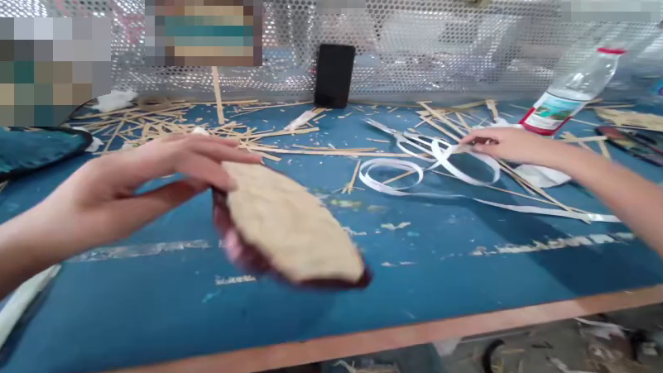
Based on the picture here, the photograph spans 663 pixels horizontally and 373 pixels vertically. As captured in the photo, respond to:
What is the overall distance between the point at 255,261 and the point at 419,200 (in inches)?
10.95

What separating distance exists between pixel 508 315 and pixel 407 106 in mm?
540

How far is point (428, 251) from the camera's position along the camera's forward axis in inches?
12.19

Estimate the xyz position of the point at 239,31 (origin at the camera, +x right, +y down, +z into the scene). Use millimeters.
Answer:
(-159, -357, 412)

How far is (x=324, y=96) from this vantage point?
0.548 meters

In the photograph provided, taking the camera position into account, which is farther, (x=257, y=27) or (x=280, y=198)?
(x=257, y=27)

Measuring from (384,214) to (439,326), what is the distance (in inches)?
5.96

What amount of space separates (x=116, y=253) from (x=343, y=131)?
16.35 inches

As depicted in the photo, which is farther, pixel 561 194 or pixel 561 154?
pixel 561 194

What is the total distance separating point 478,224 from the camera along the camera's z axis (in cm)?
35.1

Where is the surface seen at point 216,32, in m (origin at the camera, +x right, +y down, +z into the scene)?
(-0.196, -0.348, 0.402)

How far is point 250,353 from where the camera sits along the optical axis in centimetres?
22.7

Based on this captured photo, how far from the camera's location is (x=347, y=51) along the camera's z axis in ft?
1.644

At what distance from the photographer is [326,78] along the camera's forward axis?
1.730ft

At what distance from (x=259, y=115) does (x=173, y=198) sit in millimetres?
422

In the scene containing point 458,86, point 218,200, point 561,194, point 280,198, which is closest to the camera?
point 218,200

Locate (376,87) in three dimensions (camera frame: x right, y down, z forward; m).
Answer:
(0.123, -0.365, 0.700)

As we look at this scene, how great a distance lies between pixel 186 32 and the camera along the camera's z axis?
380mm

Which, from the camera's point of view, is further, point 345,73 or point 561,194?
point 345,73

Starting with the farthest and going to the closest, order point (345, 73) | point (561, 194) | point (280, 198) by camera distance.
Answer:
point (345, 73) > point (561, 194) > point (280, 198)

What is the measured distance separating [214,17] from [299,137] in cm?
30.4

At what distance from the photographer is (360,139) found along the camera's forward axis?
483mm

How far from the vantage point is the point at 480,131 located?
0.411 m
